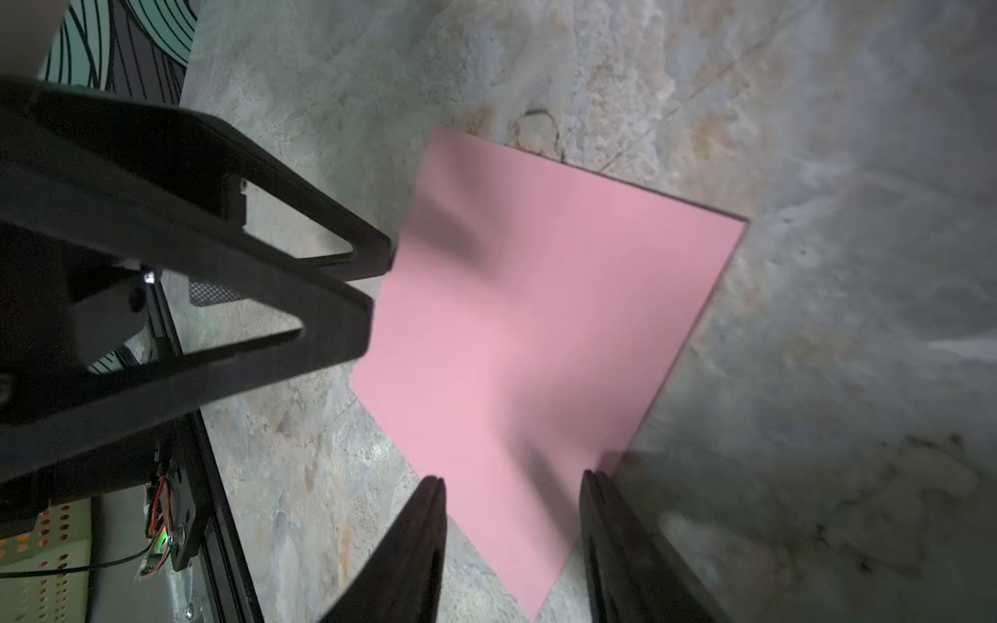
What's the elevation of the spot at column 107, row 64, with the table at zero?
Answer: Around 46 mm.
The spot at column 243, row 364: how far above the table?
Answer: Around 59 mm.
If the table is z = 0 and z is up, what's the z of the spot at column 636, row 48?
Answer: Around 0 mm.
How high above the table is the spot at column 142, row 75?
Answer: Around 20 mm.
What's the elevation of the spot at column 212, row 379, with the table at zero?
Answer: Around 64 mm.
